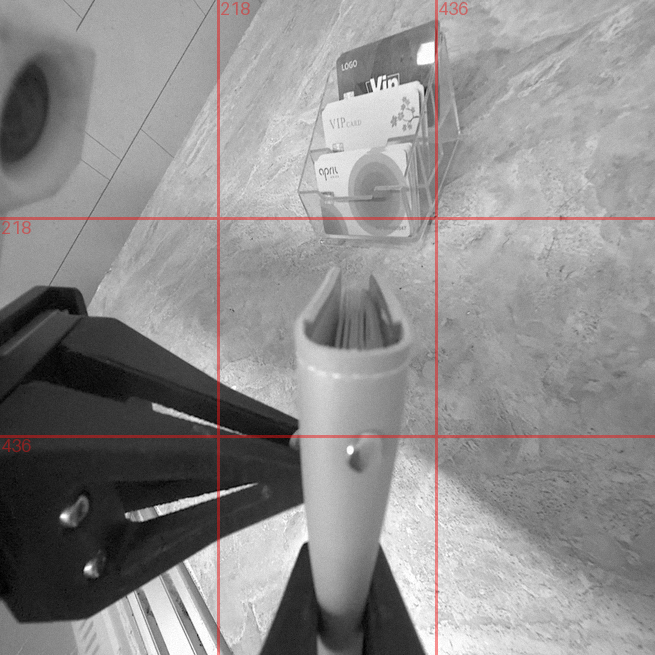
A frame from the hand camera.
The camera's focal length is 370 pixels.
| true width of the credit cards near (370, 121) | 3.9cm |
